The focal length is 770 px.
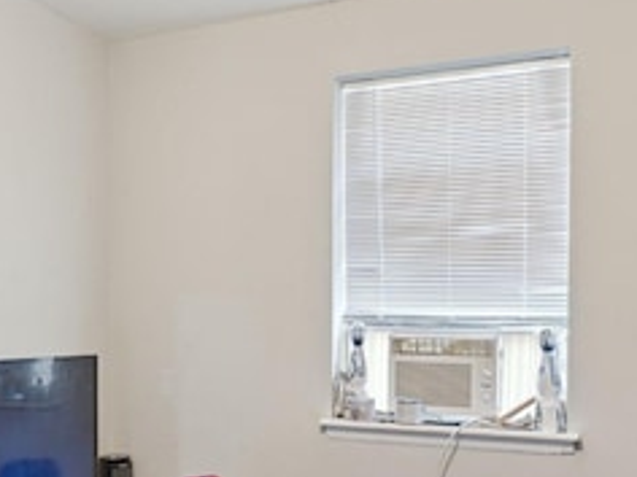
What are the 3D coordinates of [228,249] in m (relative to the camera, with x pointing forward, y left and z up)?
(3.25, 0.39, -0.05)

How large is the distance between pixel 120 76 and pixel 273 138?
0.83m

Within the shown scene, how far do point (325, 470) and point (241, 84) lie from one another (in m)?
1.63

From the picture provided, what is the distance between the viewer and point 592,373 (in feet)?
9.08

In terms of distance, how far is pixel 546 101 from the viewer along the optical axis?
295 cm

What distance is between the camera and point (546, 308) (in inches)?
114

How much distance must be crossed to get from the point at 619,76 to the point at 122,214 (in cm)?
203

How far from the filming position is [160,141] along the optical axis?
3394 millimetres

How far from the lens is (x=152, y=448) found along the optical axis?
3267 mm

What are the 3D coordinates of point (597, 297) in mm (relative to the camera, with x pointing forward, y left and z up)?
(2791, -945, -218)

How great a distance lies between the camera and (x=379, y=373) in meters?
3.12

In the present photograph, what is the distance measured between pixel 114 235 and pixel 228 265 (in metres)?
0.59

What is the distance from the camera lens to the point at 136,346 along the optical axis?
3.34m

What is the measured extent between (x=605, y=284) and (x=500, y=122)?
0.70 m

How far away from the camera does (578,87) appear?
2.87 m

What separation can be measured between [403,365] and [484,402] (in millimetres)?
334

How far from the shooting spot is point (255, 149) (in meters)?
3.24

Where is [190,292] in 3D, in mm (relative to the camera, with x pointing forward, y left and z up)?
(3284, 566, -238)
